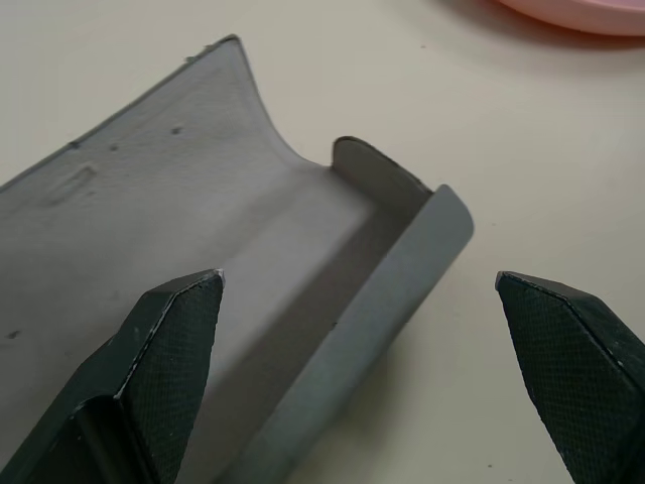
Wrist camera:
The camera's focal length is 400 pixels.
**Question:** Give me the range from the camera to the surface at (619, 368).
**Answer:** ~6.1 cm.

**Question:** Quick one: depth of the surface at (460, 229)?
**Answer:** ~12.0 cm.

**Question:** Give me the direct distance from the surface at (460, 229) to the surface at (306, 161).
**Answer:** ~7.2 cm.

